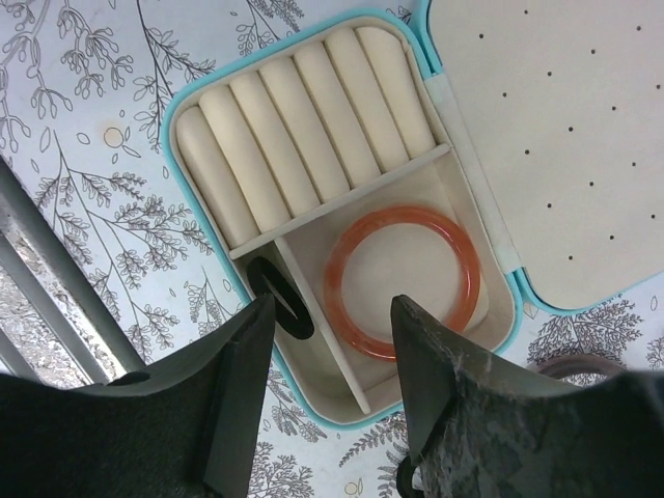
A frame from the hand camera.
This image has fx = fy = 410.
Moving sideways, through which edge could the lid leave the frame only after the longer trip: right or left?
Left.
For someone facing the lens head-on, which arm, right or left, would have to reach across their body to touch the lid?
Right.
